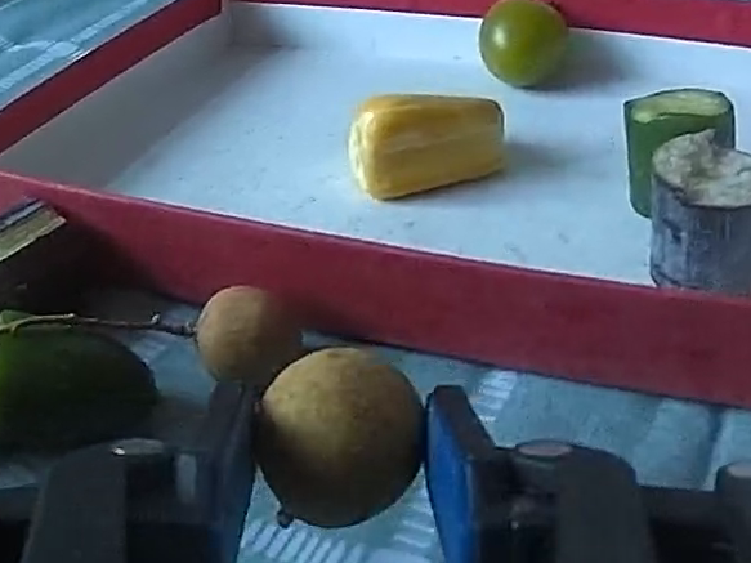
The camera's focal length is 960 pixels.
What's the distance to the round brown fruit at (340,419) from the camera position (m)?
0.122

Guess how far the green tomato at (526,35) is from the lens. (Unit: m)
0.350

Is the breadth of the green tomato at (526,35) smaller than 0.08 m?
Yes.

